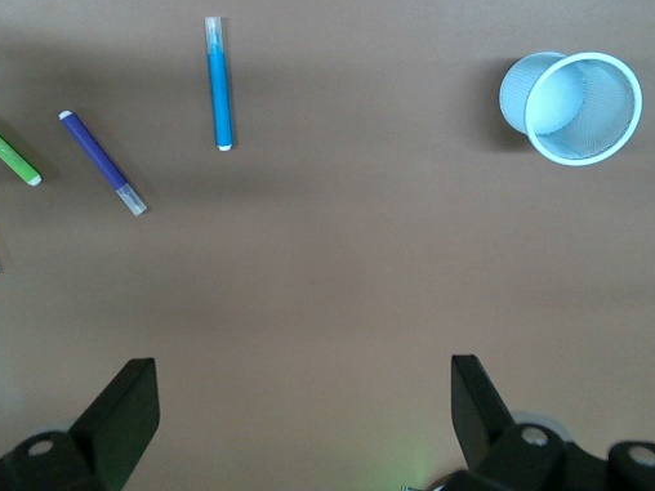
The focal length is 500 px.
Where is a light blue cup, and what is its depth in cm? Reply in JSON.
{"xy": [576, 103], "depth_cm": 47.7}
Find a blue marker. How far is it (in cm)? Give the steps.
Position in the image: (70, 120)
Edge pixels: (63, 111), (141, 211)
Size in pixels = √((141 − 63)² + (211 − 111)²) = 127 px
True size ≈ 13.2 cm
Distance from the camera = focal length × true size / size in pixels = 500 × 13.2 / 127 = 52.0 cm
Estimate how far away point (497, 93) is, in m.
0.485
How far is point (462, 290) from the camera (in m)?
0.558
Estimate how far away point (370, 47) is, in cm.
48.1
